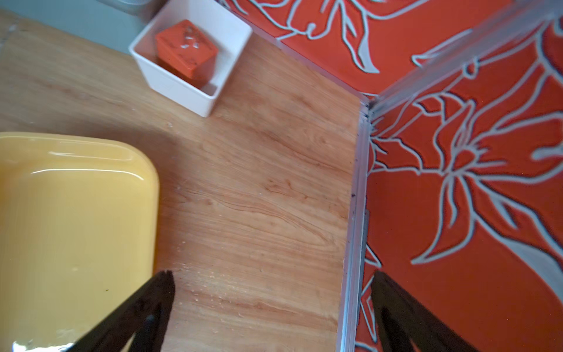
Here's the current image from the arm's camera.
- to point at the small white bin at column 223, row 28 how must the gripper move in left right and up down
1. left 9 cm, up 14 cm
2. right 9 cm, up 14 cm
3. left 9 cm, down 14 cm
4. right 9 cm, down 14 cm
- 1
- In the direction the gripper is pointing, how far off is the small white bin at column 223, row 28?
1. 83 cm
2. 133 cm
3. 32 cm
4. 52 cm
- 3
